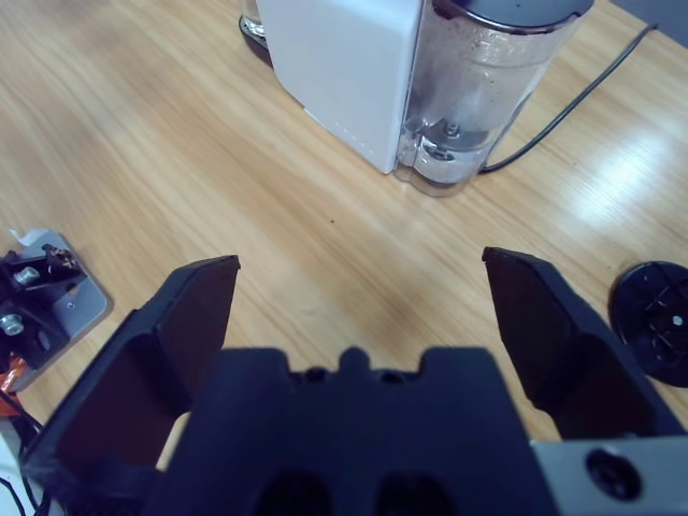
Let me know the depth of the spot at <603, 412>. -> about 68 millimetres
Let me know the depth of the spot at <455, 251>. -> about 301 millimetres
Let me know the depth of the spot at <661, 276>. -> about 282 millimetres
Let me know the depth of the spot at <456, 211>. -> about 314 millimetres
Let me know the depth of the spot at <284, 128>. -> about 347 millimetres
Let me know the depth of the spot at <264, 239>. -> about 306 millimetres
